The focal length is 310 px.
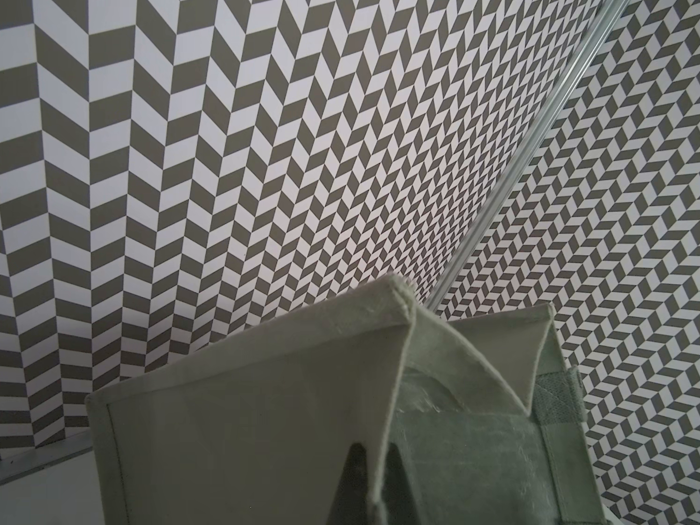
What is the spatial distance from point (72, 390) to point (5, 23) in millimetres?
316

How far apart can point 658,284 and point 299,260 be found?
2.186ft

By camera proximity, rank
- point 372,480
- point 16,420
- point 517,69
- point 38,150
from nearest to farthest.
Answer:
point 372,480, point 38,150, point 16,420, point 517,69

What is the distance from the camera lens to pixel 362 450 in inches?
3.27

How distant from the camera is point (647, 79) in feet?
1.89

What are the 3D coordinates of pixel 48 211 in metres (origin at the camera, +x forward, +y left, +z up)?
(0.243, 0.231, 0.036)

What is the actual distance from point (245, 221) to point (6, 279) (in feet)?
0.65

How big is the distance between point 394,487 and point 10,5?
294 millimetres

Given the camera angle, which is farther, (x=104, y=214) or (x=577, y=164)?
(x=577, y=164)

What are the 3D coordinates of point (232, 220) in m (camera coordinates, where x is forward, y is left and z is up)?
(0.351, 0.130, 0.042)

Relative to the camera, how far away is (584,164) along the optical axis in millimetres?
645

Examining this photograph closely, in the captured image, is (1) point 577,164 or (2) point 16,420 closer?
(2) point 16,420

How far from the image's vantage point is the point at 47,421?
0.34 meters

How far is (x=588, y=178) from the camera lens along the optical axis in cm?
64.2

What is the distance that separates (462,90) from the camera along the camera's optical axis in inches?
18.97

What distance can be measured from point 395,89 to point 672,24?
552mm

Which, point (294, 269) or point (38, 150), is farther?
point (294, 269)

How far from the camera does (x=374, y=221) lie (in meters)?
0.53

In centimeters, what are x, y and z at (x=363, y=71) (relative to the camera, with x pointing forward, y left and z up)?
(35.2, -1.6, 19.6)

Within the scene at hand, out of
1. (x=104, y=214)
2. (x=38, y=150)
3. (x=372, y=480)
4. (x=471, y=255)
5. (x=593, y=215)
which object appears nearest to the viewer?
(x=372, y=480)

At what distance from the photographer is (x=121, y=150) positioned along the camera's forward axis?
25.2 centimetres

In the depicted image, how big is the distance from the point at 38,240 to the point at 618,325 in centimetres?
88.5

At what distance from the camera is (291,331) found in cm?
10.6
